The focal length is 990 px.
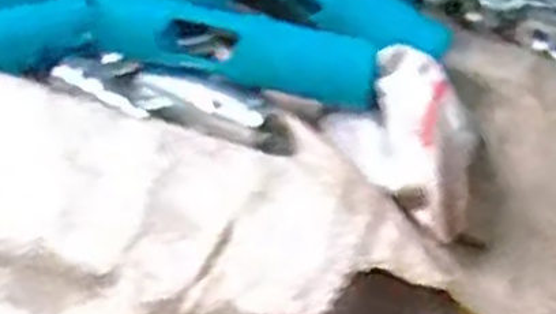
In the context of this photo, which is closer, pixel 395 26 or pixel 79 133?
pixel 79 133

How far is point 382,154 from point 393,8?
85 millimetres

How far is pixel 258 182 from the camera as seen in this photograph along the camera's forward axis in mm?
389

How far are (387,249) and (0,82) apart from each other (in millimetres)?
178

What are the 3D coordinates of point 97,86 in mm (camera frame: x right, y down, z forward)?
(-80, -31, 444)

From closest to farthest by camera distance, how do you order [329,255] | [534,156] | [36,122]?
1. [329,255]
2. [36,122]
3. [534,156]

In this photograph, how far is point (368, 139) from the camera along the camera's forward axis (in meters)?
0.423

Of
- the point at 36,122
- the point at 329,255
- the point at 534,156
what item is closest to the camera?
the point at 329,255

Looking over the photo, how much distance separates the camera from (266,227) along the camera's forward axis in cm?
37.4

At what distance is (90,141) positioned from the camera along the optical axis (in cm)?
40.0

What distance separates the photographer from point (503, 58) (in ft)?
1.582

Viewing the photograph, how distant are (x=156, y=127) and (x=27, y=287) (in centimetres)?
8.1

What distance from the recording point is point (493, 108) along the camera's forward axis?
470mm

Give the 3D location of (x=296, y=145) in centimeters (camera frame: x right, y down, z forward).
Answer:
(0.8, -0.5, 41.8)

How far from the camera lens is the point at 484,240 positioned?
0.414 m

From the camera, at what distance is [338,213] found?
0.377 meters

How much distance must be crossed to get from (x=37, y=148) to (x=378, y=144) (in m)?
0.140

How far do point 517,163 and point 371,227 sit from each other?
107mm

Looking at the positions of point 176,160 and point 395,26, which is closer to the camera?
point 176,160

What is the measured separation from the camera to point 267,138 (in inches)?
16.55

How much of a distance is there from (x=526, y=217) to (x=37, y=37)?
236 mm

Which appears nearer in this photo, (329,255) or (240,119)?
(329,255)

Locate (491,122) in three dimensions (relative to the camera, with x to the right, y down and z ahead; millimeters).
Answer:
(101, -16, 465)
